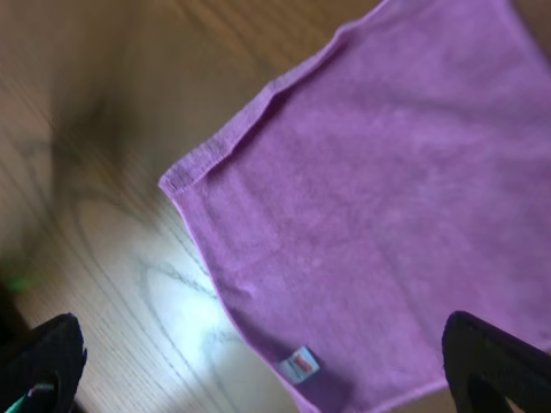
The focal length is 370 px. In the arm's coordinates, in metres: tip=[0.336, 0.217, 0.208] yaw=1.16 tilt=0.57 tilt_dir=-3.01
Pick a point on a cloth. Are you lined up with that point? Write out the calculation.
Cloth: at (402, 195)
Where the gripper would land: (342, 261)
Offset right in the image ≈ 0.046 m
Offset up in the image ≈ 0.053 m
Image right, in the arm's axes = (cos(yaw), sin(yaw)) = (cos(1.16), sin(1.16)) = (0.399, 0.917)
Image up, in the arm's axes = (-sin(yaw), cos(yaw)) = (-0.917, 0.399)
Move = offset right × image right + offset up × image up = 0.046 × (0.399, 0.917) + 0.053 × (-0.917, 0.399) = (-0.030, 0.063) m
New position = tip + move = (0.336, 0.217) + (-0.030, 0.063) = (0.306, 0.280) m
Distance to move = √((-0.030)² + 0.063²) = 0.070 m
Lined up (within 0.02 m)? 0.070 ≥ 0.02, so no
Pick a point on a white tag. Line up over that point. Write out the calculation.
White tag: at (297, 367)
Where the gripper would land: (342, 261)
Offset right in the image ≈ -0.036 m
Offset up in the image ≈ -0.089 m
Image right, in the arm's axes = (cos(yaw), sin(yaw)) = (cos(1.16), sin(1.16)) = (0.399, 0.917)
Image up, in the arm's axes = (-sin(yaw), cos(yaw)) = (-0.917, 0.399)
Move = offset right × image right + offset up × image up = -0.036 × (0.399, 0.917) + (-0.089) × (-0.917, 0.399) = (0.067, -0.069) m
New position = tip + move = (0.336, 0.217) + (0.067, -0.069) = (0.403, 0.148) m
Distance to move = √(0.067² + (-0.069)²) = 0.096 m
Lined up to begin with (within 0.02 m)? 0.096 ≥ 0.02, so no
